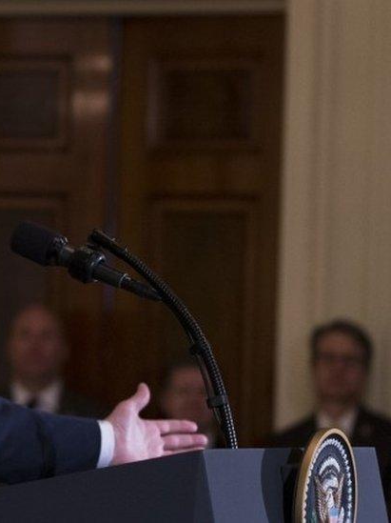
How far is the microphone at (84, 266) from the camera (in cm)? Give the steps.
Edges: (11, 237), (159, 297)
True size parallel to the image plane ~ 23.8 cm
Apparent size = sqrt((159 - 11)**2 + (297 - 237)**2) = 160 px
Focal length ~ 2750 px
Depth = focal length * true size / apparent size = 2750 * 23.8 / 160 = 409.1 cm
